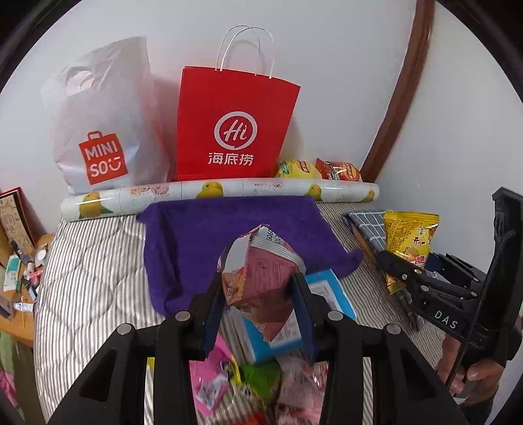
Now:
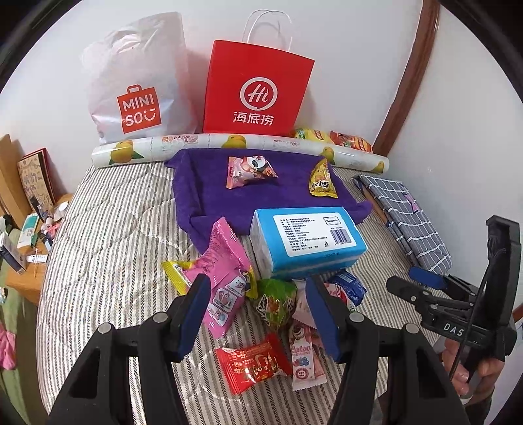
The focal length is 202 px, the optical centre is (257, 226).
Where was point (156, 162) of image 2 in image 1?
[128, 215]
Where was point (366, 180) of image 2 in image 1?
[356, 218]
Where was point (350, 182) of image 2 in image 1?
[338, 220]
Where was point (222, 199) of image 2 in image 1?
[198, 264]
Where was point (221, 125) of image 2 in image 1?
[195, 169]
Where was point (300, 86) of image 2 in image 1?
[283, 118]
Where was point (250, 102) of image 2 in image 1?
[226, 141]
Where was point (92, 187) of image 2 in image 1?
[64, 246]
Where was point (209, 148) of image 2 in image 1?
[182, 200]
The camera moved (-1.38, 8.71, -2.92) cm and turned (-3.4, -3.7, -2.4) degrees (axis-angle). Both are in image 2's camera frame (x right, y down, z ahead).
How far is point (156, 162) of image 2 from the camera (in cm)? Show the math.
In image 1: (128, 215)
Lens distortion: too large to triangulate
Depth by eye: about 38.9 cm
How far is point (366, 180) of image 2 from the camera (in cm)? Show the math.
In image 1: (356, 218)
Lens distortion: too large to triangulate
Depth by eye: about 46.2 cm
